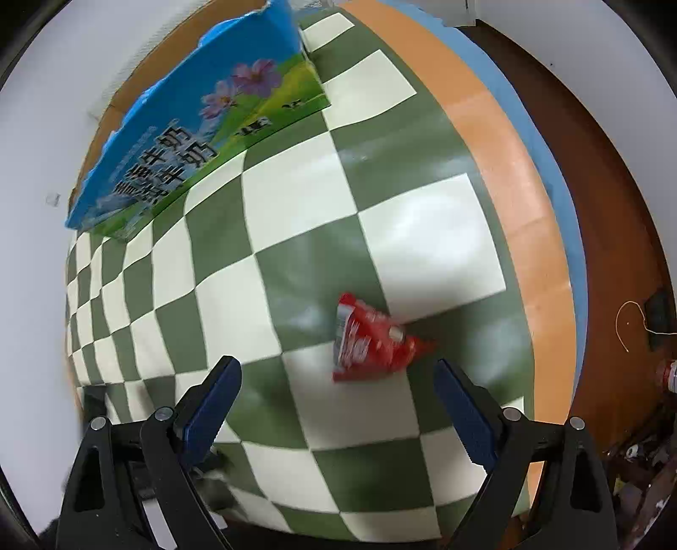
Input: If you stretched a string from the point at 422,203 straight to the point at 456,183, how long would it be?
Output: 2.6cm.
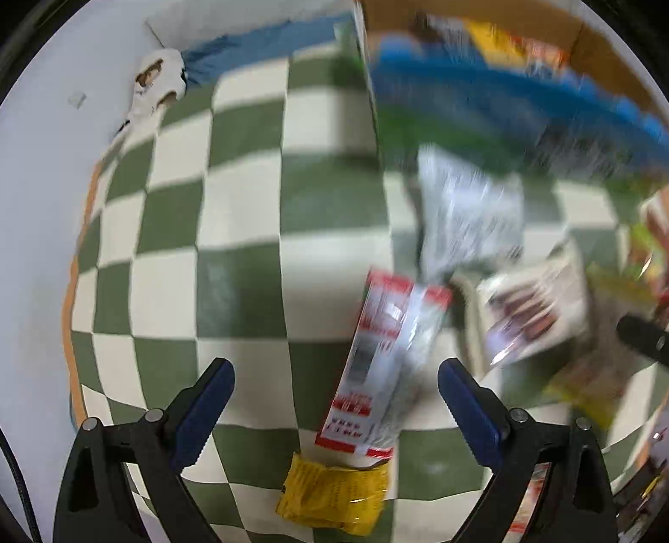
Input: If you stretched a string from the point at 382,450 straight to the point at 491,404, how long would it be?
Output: 11.6cm.
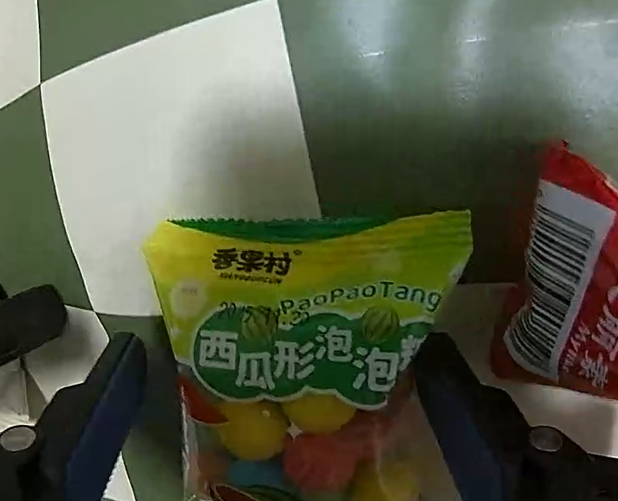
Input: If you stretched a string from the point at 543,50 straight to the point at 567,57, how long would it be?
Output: 0.7cm.
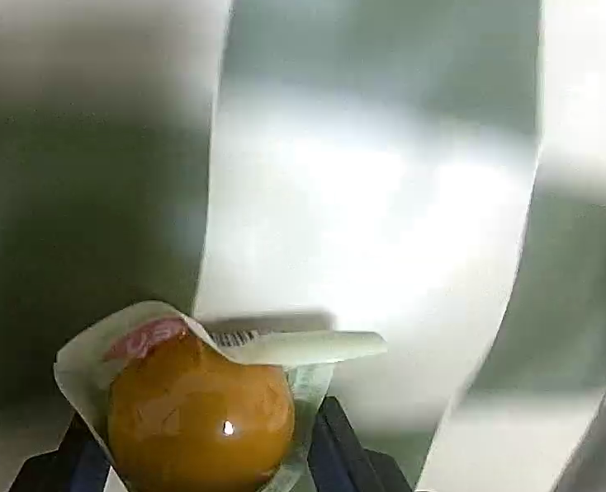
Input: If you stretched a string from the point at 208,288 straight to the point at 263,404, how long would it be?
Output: 2.7cm.
